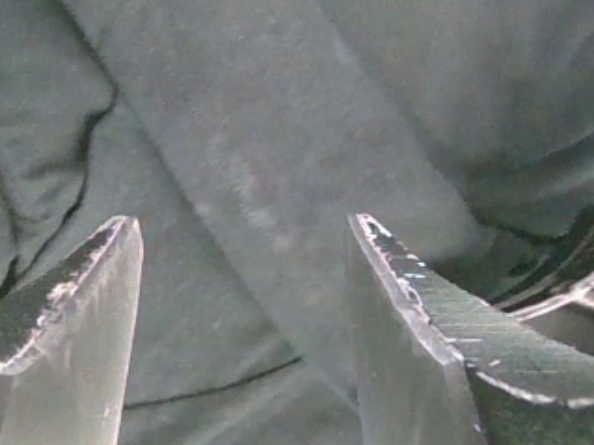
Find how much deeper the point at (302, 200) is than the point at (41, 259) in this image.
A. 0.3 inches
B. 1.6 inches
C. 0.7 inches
B
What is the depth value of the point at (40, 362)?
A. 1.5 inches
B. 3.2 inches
B
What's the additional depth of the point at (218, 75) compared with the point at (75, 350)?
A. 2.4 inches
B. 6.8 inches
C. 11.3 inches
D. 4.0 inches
D
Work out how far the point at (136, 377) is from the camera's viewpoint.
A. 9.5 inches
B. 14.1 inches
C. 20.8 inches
A
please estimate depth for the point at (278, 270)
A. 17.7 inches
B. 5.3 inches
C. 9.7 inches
C
